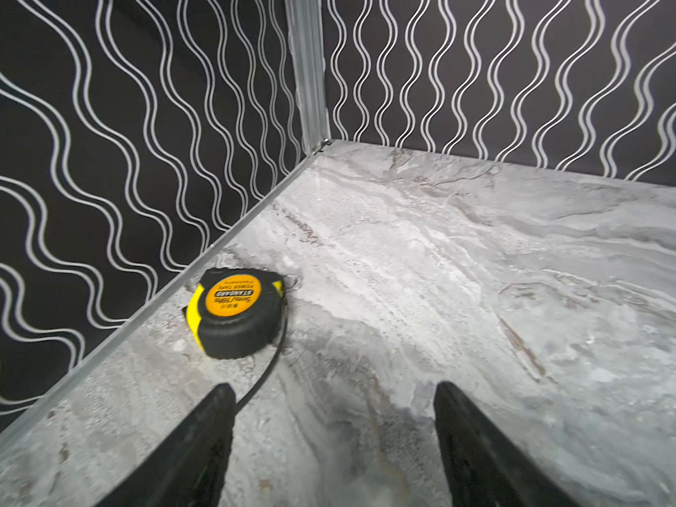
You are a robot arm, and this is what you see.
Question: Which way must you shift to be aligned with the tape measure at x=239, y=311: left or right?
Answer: Left

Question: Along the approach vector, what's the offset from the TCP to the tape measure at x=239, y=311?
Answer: Around 97 mm

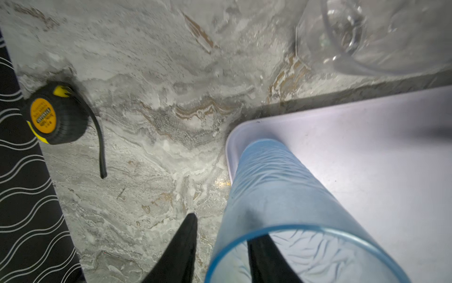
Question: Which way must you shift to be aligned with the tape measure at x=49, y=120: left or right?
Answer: Left

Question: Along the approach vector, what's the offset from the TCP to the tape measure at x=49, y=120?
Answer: Around 121 mm

